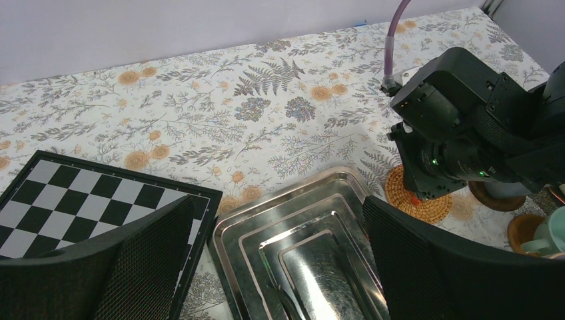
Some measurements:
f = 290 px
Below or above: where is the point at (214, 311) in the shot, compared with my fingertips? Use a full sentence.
In the shot, the point at (214, 311) is below the fingertips.

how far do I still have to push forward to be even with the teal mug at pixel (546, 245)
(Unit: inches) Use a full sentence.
The teal mug at pixel (546, 245) lies ahead of the gripper tips, along the gripper axis, by 2.9 inches.

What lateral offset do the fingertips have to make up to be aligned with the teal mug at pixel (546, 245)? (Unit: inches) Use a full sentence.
The side offset from the fingertips to the teal mug at pixel (546, 245) works out to 13.6 inches right.

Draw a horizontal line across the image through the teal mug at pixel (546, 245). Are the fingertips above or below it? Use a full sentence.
In the image, the fingertips are above the teal mug at pixel (546, 245).

